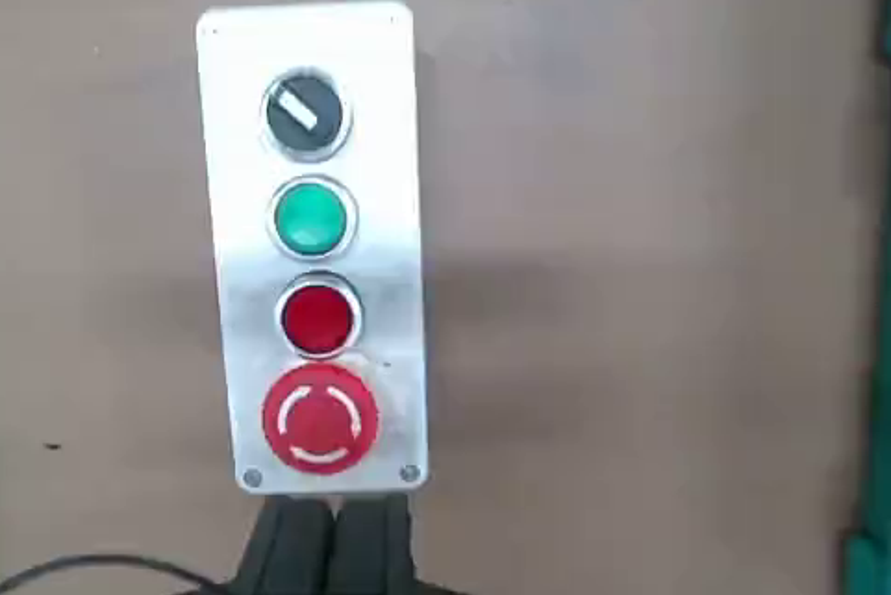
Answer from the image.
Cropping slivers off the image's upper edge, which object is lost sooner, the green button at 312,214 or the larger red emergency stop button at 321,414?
the green button
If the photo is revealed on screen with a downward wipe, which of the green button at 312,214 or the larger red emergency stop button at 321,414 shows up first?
the green button
